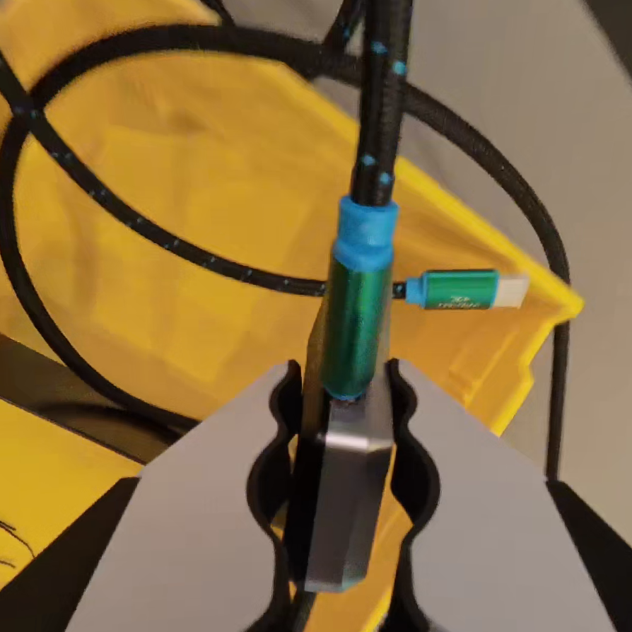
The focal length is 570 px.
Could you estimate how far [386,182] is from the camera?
0.089 metres

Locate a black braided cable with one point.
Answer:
[382, 37]

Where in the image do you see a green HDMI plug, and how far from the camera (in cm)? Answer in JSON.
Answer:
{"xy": [353, 324], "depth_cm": 10.0}

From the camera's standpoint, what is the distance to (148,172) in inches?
11.36

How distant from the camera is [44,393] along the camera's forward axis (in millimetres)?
253

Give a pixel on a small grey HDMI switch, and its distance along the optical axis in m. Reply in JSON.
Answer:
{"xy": [346, 500], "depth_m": 0.104}

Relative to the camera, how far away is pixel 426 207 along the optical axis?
211 mm

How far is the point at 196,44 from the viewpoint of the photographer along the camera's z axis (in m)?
0.180

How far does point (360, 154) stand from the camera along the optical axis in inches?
3.48

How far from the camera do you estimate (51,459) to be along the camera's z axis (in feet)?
0.959
